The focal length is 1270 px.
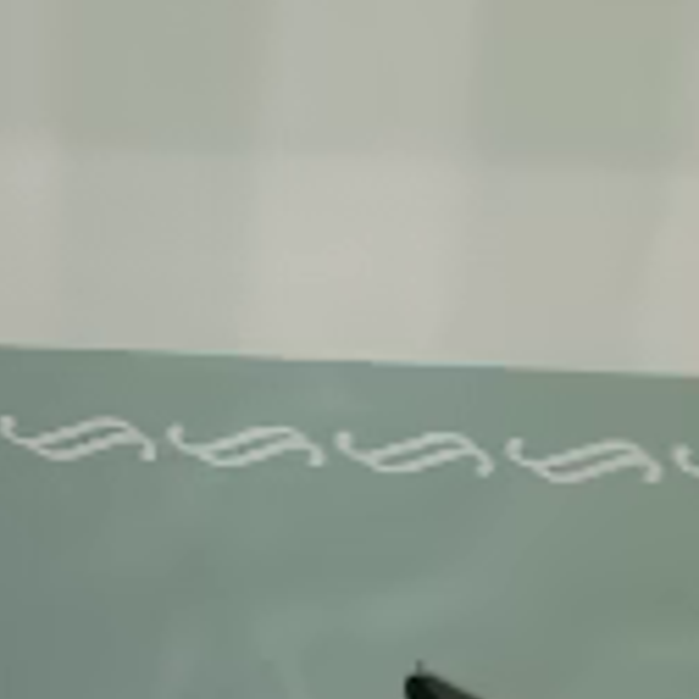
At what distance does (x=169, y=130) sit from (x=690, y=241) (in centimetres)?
11.5

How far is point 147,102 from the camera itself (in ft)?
0.89

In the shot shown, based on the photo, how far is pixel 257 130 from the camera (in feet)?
0.91

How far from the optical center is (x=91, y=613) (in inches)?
11.69

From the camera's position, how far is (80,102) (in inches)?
10.65

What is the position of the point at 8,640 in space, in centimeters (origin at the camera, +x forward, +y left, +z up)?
(29.6, 8.2, -7.0)

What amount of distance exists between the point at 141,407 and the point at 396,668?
9.0cm

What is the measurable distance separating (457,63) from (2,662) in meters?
0.17

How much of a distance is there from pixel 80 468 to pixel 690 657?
0.15m

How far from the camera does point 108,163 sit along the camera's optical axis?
10.81 inches

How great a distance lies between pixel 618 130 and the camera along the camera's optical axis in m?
0.28

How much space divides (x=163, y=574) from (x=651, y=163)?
0.14 metres

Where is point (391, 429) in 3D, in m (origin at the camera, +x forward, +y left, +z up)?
(0.296, -0.009, -0.019)

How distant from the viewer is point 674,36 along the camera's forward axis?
0.28m

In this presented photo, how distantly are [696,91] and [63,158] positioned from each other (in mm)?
133

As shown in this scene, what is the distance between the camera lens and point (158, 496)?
0.960 ft

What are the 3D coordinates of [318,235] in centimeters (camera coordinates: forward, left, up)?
(28.4, 0.7, 2.5)

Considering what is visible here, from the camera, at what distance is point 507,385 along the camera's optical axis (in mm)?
296
